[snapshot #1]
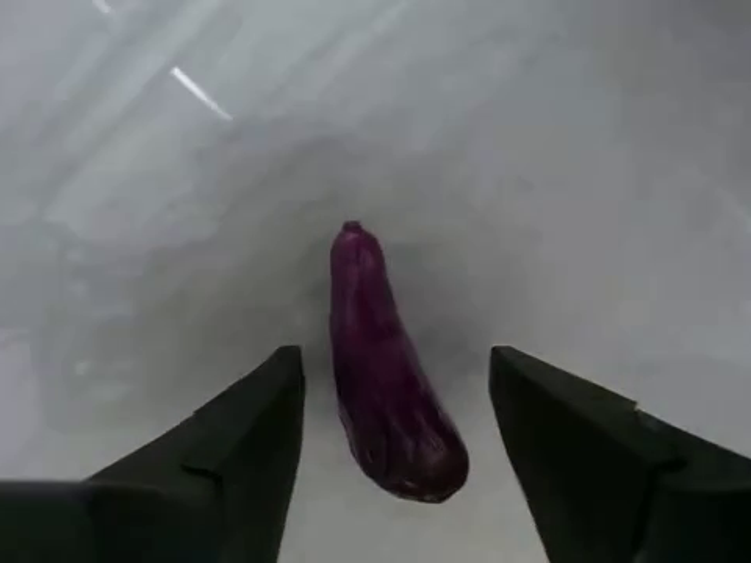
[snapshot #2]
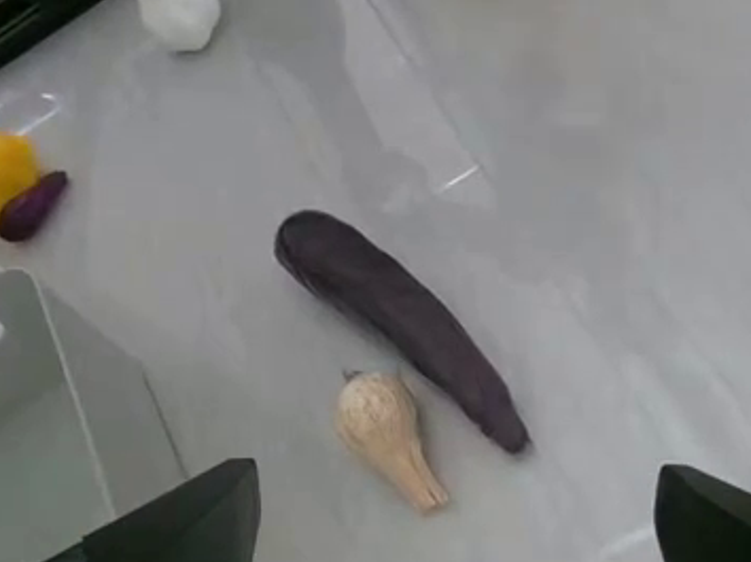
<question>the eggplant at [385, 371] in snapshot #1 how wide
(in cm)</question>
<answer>1.5 centimeters.</answer>
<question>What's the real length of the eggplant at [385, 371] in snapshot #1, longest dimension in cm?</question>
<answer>4.6 centimeters.</answer>
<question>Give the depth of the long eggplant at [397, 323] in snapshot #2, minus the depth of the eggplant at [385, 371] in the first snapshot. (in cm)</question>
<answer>22.2 centimeters.</answer>
